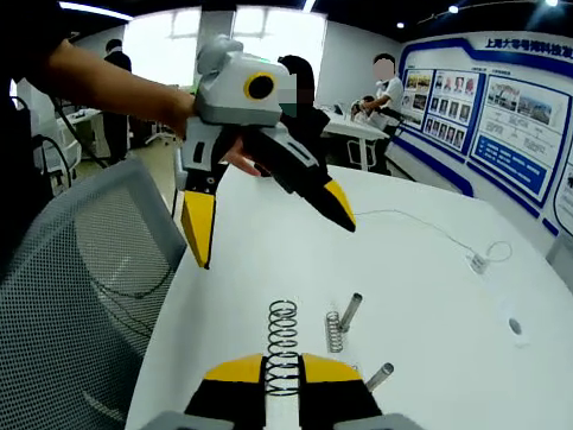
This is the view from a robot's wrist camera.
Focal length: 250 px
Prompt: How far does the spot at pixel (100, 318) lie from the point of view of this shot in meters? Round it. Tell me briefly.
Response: Maybe 0.2 m.

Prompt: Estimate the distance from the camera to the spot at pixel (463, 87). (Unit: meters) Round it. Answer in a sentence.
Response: The spot at pixel (463, 87) sits about 2.3 m away.

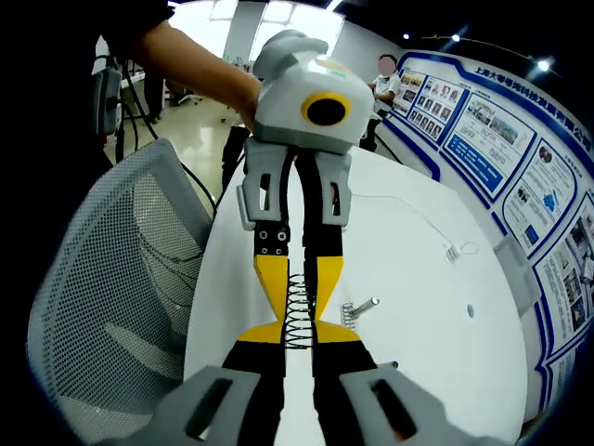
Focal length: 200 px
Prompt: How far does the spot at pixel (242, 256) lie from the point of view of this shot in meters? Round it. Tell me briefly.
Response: Maybe 0.3 m.

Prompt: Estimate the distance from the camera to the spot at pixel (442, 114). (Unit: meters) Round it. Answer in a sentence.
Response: The spot at pixel (442, 114) sits about 2.0 m away.

